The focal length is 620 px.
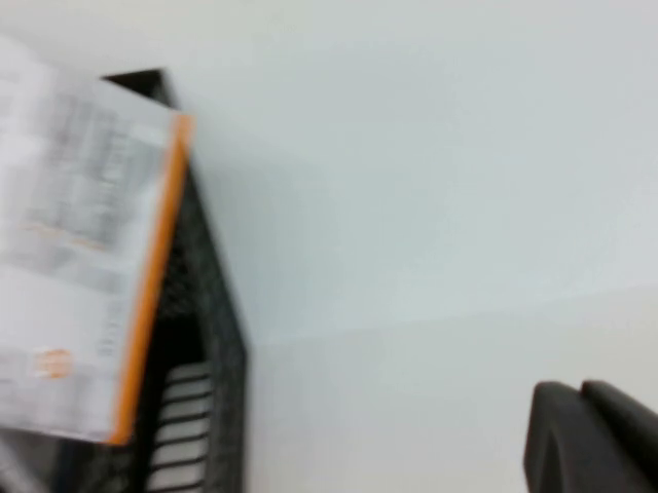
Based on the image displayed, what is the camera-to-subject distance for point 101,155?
0.32m

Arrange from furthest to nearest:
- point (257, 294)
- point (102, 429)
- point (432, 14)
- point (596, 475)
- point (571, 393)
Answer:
point (257, 294)
point (432, 14)
point (102, 429)
point (571, 393)
point (596, 475)

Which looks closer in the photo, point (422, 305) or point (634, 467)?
point (634, 467)

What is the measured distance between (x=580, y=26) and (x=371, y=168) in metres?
0.17

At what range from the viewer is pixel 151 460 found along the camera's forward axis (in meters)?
0.47

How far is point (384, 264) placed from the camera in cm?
53.3

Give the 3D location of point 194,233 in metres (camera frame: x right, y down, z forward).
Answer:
(-0.090, -0.018, 0.422)

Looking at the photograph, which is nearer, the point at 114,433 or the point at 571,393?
the point at 571,393

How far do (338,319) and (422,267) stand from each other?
0.294 feet

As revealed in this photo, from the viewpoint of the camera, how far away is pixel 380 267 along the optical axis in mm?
535

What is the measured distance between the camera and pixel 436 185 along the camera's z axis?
0.49m

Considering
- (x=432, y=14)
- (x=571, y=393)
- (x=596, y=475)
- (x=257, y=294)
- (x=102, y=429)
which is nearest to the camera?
(x=596, y=475)

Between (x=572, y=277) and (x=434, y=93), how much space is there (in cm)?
22.5

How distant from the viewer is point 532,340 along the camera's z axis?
1.764 feet

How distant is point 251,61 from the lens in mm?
422

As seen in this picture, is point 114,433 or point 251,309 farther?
point 251,309

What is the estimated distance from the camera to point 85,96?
12.49 inches

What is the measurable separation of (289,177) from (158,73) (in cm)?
11.9

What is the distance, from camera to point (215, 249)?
0.48 m

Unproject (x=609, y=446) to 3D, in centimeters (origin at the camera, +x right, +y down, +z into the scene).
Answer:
(4.0, 2.7, 9.0)

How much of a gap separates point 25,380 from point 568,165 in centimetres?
40.9

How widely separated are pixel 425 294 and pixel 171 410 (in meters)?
0.24

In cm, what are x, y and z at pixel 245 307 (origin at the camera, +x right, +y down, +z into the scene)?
(-7.2, 4.1, 54.5)
